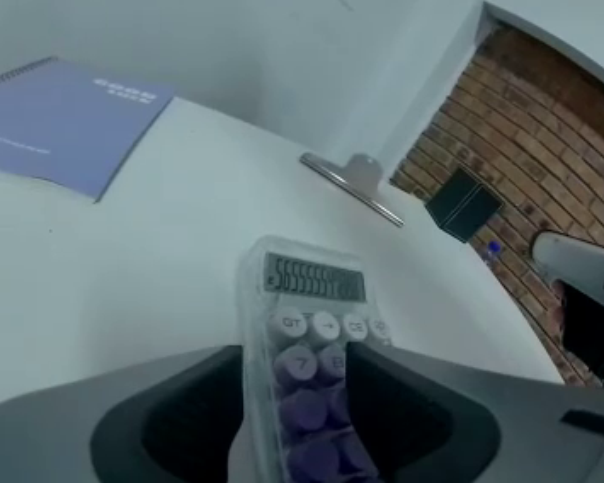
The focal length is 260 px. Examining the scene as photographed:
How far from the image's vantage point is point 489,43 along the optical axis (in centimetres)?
77.3

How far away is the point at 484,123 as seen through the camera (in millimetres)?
889

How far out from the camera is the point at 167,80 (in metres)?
0.459

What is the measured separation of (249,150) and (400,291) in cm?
25.3

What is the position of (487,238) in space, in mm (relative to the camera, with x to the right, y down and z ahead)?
(800, -1, 974)

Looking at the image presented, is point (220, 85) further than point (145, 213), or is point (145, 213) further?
point (220, 85)

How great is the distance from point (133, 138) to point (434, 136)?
1187 mm

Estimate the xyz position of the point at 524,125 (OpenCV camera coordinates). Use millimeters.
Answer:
(905, -455, 785)

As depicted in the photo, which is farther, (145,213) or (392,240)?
(392,240)

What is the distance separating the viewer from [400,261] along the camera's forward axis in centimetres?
31.2

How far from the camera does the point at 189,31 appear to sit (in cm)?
40.5

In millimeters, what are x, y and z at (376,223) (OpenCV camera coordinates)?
(106, -25, 355)

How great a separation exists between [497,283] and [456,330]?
31.8cm

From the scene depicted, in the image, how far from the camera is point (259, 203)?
9.89 inches

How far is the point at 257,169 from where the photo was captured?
29.8cm

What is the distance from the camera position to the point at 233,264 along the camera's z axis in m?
0.182

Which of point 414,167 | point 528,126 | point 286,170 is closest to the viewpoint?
point 286,170

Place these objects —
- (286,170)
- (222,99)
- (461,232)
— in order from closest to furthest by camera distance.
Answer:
(286,170), (461,232), (222,99)

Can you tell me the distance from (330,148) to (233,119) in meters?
0.731

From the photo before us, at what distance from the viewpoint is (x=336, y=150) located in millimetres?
1068

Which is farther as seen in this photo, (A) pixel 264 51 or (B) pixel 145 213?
(A) pixel 264 51

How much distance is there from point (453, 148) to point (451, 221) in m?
0.721

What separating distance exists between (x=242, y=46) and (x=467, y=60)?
97.6 centimetres
